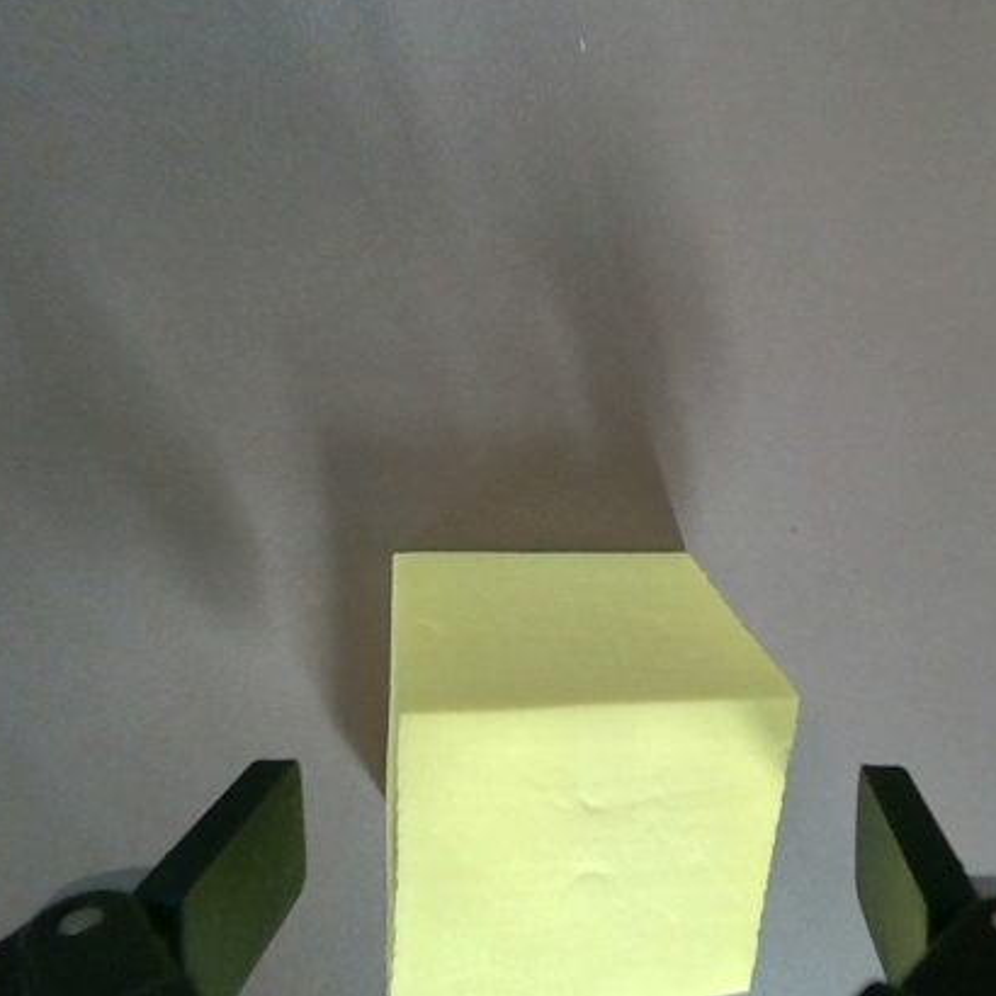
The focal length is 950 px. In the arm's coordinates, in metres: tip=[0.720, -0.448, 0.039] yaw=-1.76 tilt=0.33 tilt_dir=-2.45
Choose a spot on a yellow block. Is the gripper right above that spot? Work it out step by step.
Yellow block: at (591, 720)
Where the gripper would land: (580, 818)
Gap right in the picture ≈ -0.001 m
Gap up in the picture ≈ 0.029 m
Picture right, in the arm's axes = (cos(yaw), sin(yaw)) = (cos(-1.76), sin(-1.76)) = (-0.188, -0.982)
Picture up, in the arm's axes = (-sin(yaw), cos(yaw)) = (0.982, -0.188)
Move = gap right · picture right + gap up · picture up = -0.001 · (-0.188, -0.982) + 0.029 · (0.982, -0.188) = (0.029, -0.004) m
Target = tip + move = (0.720, -0.448) + (0.029, -0.004) = (0.749, -0.452) m
Distance to move = √(0.029² + (-0.004)²) = 0.029 m
Lined up (within 0.02 m)? 0.029 ≥ 0.02, so no
